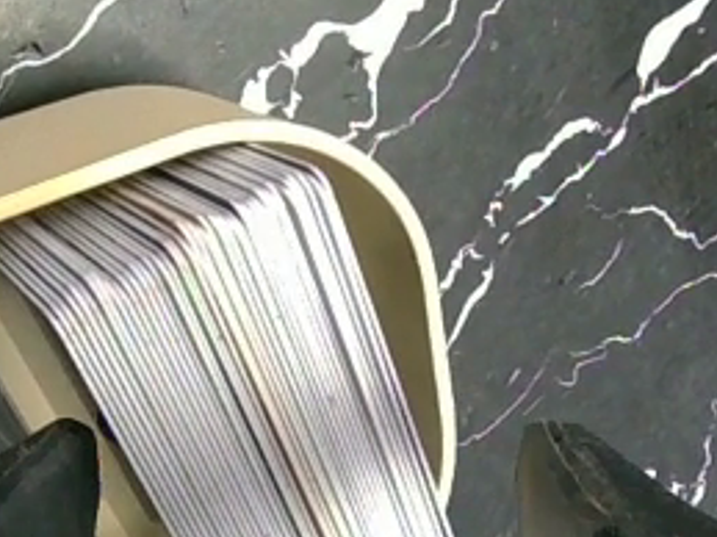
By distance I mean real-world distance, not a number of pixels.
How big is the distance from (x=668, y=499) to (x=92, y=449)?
7.6 cm

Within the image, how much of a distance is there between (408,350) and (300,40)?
61mm

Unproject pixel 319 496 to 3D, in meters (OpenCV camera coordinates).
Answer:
(-0.005, 0.032, 0.154)

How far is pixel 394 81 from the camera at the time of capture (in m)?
0.21

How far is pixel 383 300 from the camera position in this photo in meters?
0.18

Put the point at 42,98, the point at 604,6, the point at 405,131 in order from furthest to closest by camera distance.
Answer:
the point at 604,6, the point at 405,131, the point at 42,98

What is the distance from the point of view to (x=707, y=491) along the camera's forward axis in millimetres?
324

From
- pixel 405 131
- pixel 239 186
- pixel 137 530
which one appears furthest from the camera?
pixel 405 131

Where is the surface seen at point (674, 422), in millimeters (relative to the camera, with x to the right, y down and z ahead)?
(88, 43, 303)

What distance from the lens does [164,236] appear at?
132 millimetres

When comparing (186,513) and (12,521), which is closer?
(12,521)

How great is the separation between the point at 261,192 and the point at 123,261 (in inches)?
0.75

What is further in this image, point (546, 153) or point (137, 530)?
point (546, 153)

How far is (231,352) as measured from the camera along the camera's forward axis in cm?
13.8

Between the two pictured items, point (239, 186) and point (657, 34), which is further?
point (657, 34)

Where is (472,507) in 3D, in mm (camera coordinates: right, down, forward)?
(28, 59, 266)

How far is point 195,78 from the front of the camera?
0.19 metres

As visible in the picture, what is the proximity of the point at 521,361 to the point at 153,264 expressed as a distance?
0.478 feet

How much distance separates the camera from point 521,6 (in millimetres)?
226

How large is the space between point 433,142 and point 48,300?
0.11m

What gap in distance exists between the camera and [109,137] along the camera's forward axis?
0.14m

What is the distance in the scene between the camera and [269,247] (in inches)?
5.39

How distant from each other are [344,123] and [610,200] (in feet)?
0.26
